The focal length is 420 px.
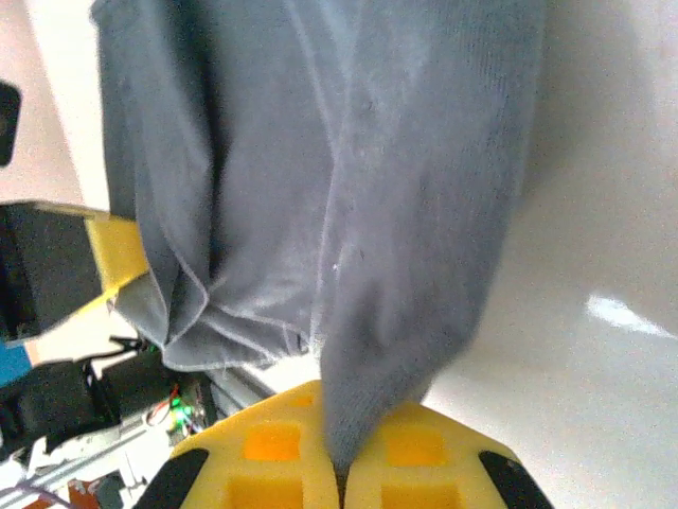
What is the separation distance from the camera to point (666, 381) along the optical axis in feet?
0.317

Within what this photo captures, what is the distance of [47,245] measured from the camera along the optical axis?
18.5 cm

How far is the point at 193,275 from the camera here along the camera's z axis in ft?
0.649

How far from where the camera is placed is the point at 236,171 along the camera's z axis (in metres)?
0.181

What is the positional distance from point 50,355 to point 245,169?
25.94 inches

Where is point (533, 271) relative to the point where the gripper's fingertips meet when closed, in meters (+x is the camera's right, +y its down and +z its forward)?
(0.052, -0.029, 0.020)

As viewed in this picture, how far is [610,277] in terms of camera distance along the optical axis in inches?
3.90

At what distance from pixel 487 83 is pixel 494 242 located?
0.035 meters

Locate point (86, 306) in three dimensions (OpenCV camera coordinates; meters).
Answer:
(-0.117, 0.024, 0.192)

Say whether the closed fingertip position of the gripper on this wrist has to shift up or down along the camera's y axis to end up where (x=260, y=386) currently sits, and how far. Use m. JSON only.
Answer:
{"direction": "down", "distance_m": 0.059}

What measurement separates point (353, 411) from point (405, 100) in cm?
7.6

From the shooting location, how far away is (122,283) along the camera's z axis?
7.63 inches

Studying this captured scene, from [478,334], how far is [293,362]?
13.2 centimetres

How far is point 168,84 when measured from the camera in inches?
6.88

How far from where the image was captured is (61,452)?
0.363 meters

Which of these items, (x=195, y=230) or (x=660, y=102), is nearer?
(x=660, y=102)

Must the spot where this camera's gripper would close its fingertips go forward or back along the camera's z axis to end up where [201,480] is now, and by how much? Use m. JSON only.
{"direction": "back", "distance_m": 0.037}

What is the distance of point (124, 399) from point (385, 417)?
408 millimetres

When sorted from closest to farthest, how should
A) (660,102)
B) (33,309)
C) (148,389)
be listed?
(660,102) < (33,309) < (148,389)

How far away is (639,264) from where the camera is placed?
0.307ft

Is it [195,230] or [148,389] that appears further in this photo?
[148,389]

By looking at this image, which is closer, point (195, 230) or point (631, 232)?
point (631, 232)

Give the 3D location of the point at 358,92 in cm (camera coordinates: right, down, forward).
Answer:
(0.6, -4.7, 12.0)

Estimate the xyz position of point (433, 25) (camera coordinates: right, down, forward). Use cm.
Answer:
(2.3, -5.4, 9.7)

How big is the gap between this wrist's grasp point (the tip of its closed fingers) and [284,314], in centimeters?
9.6

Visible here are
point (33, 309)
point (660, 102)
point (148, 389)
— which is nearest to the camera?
point (660, 102)

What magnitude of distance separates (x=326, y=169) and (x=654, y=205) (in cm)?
9.8
